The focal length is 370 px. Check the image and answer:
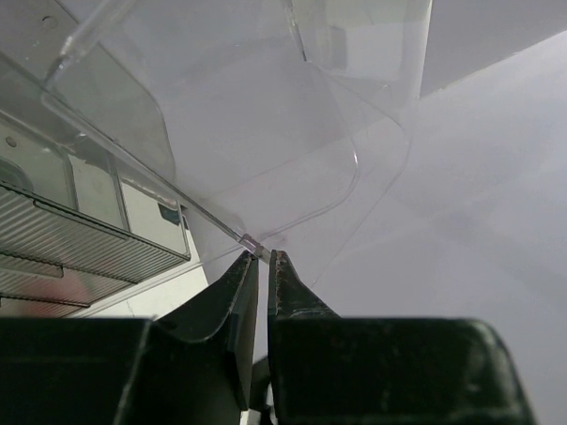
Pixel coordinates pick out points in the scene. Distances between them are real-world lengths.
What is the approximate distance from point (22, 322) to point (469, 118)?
0.85 meters

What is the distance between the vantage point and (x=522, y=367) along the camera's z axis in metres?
0.62

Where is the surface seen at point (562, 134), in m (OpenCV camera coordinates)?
(0.533, -0.149, 0.706)

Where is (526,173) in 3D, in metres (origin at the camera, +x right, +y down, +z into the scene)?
(0.463, -0.075, 0.704)

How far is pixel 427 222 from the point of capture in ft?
2.38

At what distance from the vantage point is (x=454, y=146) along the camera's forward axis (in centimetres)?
75.1

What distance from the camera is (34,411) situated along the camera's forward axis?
0.094 ft

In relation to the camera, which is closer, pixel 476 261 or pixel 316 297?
pixel 316 297

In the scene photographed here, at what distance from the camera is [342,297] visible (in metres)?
0.73

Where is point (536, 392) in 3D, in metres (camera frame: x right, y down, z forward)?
(0.420, 0.299, 0.609)

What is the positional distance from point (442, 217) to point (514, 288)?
175 millimetres

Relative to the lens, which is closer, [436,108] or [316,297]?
[316,297]

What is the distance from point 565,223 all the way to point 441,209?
20.8cm

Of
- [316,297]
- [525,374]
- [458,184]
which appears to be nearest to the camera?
[316,297]

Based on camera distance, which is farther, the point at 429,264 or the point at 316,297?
the point at 429,264

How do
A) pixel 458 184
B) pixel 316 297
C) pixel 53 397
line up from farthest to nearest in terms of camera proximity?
pixel 458 184
pixel 316 297
pixel 53 397

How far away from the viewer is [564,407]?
0.59 meters

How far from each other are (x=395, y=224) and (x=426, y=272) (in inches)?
4.28

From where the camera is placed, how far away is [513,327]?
0.64 metres

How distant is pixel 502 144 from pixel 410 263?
297 millimetres

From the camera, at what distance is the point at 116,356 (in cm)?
3.2

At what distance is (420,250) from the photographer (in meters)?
0.72

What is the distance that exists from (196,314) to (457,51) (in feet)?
2.72
